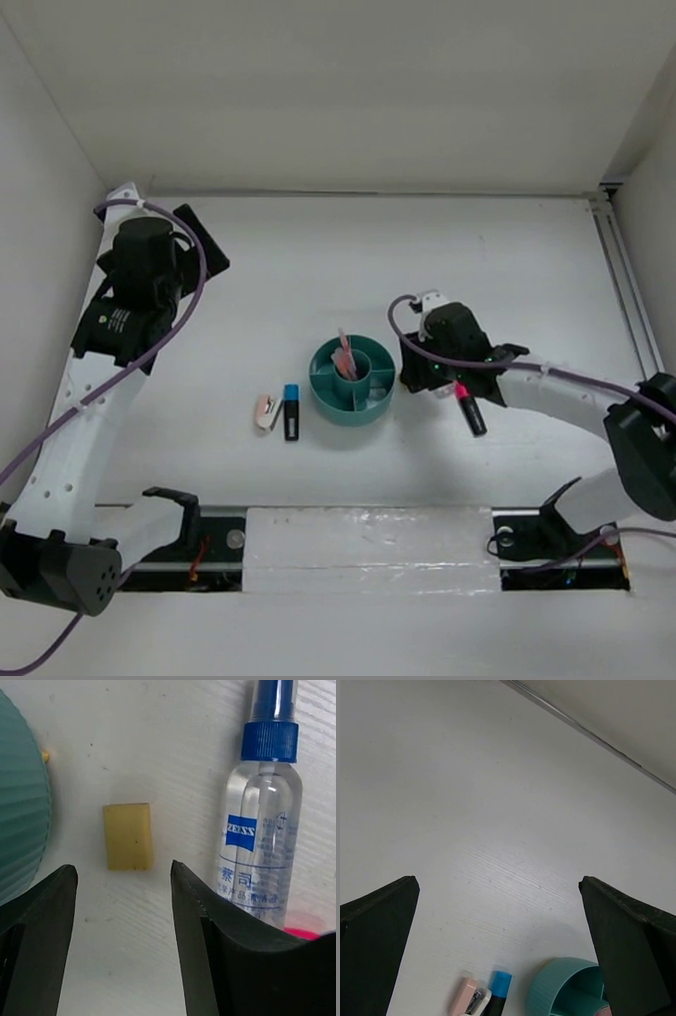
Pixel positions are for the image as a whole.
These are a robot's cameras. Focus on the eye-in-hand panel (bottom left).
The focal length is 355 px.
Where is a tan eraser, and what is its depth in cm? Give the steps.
Position in the image: (127, 836)
Edges: (125, 803), (131, 871)
Span in pixels = √((131 − 125)² + (871 − 803)²) = 68 px
Physical span ≈ 3.4 cm
Depth = focal length × physical span ÷ span in pixels = 355 × 3.4 ÷ 68 = 17.8 cm
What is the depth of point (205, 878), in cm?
18.1
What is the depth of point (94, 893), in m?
0.19
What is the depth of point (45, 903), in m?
0.10
